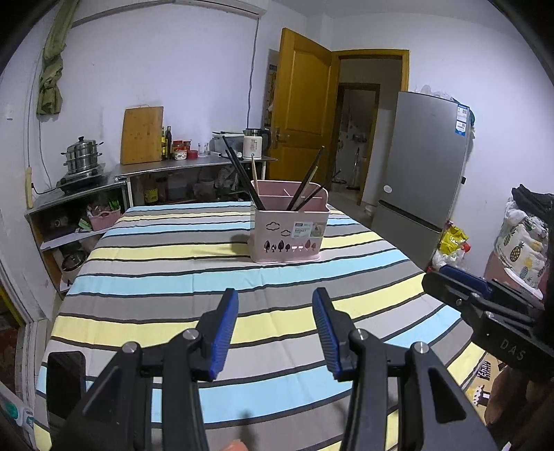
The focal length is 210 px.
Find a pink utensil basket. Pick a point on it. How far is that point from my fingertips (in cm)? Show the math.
Where the fingertips would meet: pixel (273, 294), depth: about 13.1 cm
Pink utensil basket: pixel (281, 235), depth: about 40.4 cm
Forward = object depth - fingertip depth = 40.4 - 13.1 = 27.3 cm
Right of the fingertips: about 1.5 cm
Down from the fingertips: about -4.0 cm
Distance = sqrt(forward^2 + right^2 + down^2) = sqrt(27.3^2 + 1.5^2 + (-4.0)^2) = 27.6 cm
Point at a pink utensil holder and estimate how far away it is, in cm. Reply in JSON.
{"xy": [104, 220], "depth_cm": 96.5}
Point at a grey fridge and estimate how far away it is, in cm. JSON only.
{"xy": [424, 174], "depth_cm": 99.7}
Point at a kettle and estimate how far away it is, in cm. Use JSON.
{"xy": [255, 144], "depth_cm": 145.7}
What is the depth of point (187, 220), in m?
0.546
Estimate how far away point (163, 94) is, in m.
1.217
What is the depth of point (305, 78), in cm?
152.6
